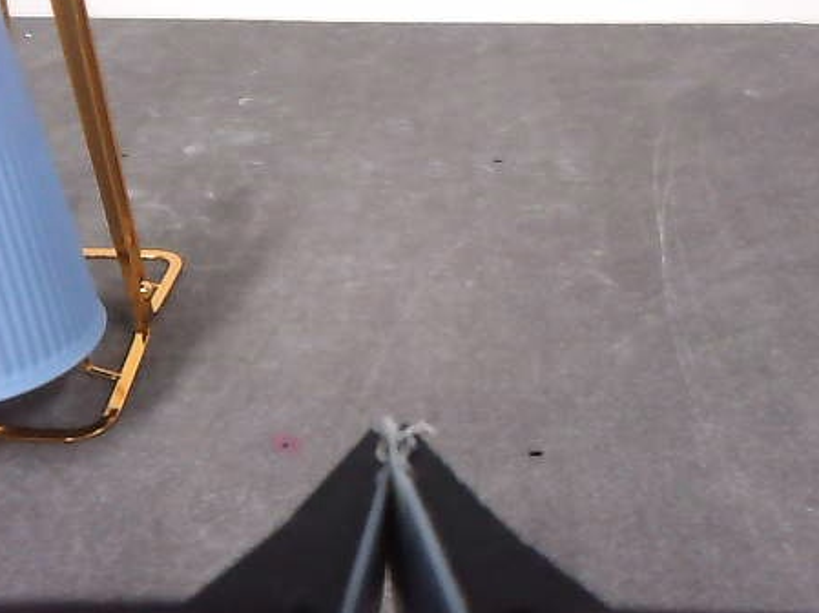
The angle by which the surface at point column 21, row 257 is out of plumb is 9°.
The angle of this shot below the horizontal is 36°.
